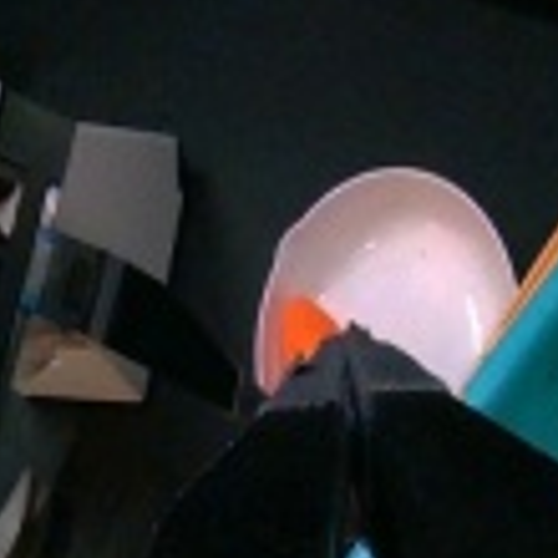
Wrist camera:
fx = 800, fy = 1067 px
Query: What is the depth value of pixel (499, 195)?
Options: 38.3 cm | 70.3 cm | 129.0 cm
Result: 38.3 cm
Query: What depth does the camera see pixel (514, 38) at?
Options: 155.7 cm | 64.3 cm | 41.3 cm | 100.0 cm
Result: 41.3 cm
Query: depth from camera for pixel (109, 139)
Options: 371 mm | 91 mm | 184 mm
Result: 371 mm
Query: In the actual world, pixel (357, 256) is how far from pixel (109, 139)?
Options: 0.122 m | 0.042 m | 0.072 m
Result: 0.122 m
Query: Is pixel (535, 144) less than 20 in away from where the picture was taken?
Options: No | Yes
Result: Yes
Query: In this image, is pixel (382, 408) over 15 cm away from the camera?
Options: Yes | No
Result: No
